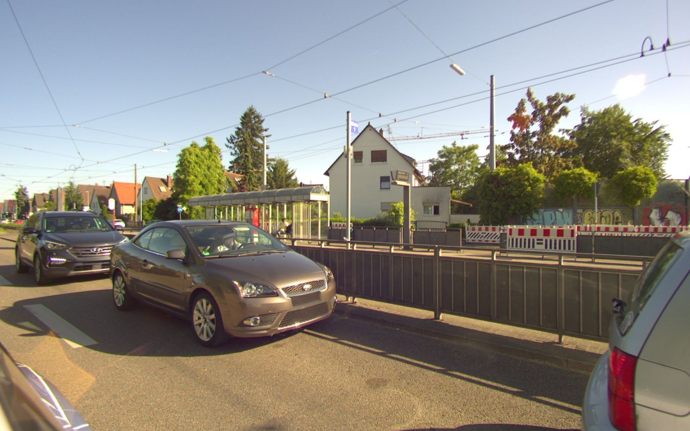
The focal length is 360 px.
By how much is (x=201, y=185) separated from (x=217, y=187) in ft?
8.55

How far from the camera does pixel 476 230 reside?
70.8ft

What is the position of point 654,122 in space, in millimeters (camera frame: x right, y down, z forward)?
(35621, -10452, 42457)

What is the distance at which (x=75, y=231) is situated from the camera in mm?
8897

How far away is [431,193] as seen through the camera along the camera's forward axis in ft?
124

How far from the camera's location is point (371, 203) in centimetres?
3955

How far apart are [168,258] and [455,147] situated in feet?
191

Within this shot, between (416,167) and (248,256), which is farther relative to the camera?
(416,167)

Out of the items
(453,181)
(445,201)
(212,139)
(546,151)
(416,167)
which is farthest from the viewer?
(453,181)

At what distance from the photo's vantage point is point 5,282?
8.39 m

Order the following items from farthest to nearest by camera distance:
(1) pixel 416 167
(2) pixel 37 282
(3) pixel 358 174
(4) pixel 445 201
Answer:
(1) pixel 416 167
(3) pixel 358 174
(4) pixel 445 201
(2) pixel 37 282

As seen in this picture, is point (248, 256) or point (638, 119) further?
point (638, 119)

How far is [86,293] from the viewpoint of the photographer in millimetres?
7166

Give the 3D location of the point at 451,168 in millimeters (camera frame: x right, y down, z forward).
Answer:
(16469, -7091, 56774)

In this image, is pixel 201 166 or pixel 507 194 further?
pixel 201 166

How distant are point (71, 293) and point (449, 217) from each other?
112ft

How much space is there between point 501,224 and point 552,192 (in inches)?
208

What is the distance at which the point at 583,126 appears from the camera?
45.5m

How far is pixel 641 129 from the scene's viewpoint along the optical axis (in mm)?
40395

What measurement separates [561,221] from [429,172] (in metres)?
41.1

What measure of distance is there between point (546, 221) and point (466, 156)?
3897cm

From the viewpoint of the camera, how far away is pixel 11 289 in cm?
761

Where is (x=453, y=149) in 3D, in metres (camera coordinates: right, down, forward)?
(17.21, -10.18, 57.93)
